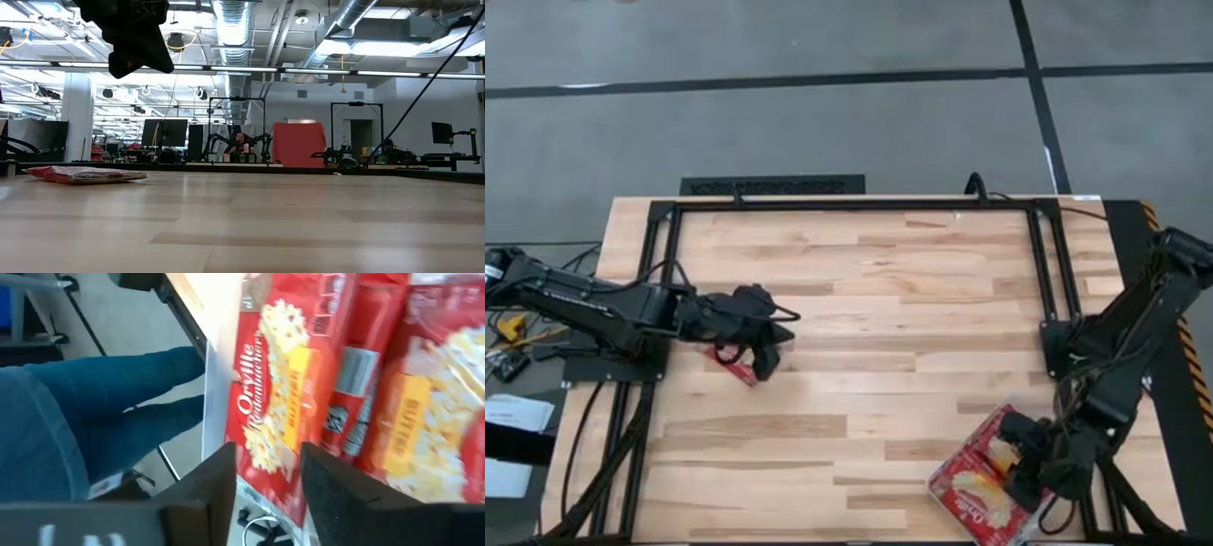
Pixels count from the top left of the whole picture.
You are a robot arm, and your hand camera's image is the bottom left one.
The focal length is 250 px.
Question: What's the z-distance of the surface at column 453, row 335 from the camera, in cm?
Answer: 12.3 cm

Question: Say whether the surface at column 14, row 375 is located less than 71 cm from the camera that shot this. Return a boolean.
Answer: true

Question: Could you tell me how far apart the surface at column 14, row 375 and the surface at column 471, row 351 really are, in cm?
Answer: 71.5 cm

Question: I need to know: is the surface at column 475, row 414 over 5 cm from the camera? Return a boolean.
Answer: true

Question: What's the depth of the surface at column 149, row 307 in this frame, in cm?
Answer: 151.1 cm

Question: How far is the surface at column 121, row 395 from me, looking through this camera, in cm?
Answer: 71.2 cm

